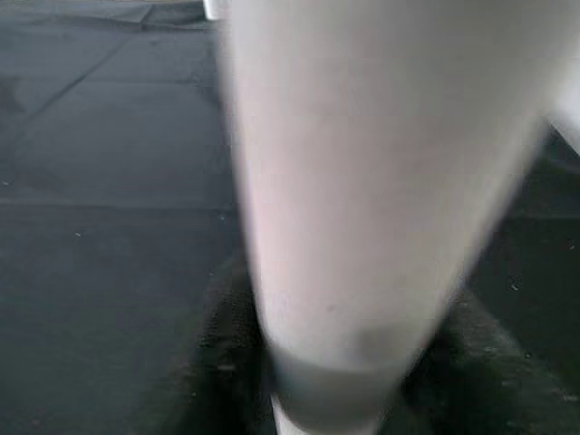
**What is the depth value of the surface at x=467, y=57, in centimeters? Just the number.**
4.5

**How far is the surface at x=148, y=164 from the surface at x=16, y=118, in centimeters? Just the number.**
18.7

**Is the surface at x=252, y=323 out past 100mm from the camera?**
no

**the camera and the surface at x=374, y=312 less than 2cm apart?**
no

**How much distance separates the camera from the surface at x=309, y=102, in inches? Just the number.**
2.0

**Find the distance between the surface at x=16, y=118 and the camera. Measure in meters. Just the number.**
0.380

